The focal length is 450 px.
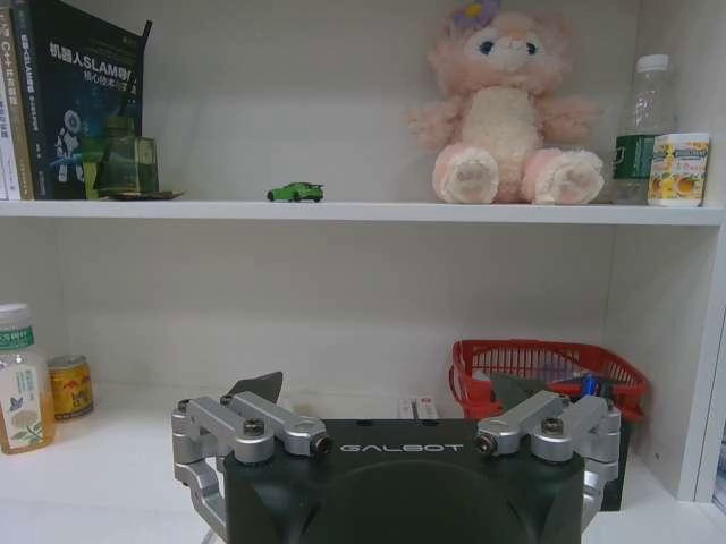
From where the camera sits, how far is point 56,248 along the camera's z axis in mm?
797

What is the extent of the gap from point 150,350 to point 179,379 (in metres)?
0.075

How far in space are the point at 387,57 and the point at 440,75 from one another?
0.121 metres

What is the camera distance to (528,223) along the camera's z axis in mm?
717

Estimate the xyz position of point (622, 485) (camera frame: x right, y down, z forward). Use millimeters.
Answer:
(293, 236, 504)

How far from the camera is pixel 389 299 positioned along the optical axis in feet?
2.494

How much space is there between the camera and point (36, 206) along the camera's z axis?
1.751 ft

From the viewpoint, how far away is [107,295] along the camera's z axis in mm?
808

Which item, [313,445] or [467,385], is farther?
[467,385]

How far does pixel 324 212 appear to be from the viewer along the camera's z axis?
501 millimetres

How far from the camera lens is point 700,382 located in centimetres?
50.1

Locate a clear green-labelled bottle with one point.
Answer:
(646, 127)

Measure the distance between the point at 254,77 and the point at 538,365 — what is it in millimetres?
661

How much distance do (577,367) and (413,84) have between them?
1.733 feet

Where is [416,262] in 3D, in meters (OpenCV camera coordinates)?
(0.086, -0.027, 0.744)

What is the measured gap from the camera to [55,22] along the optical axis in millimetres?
576

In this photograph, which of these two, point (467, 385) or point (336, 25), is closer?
point (467, 385)

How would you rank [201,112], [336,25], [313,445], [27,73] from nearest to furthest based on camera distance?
[313,445]
[27,73]
[336,25]
[201,112]
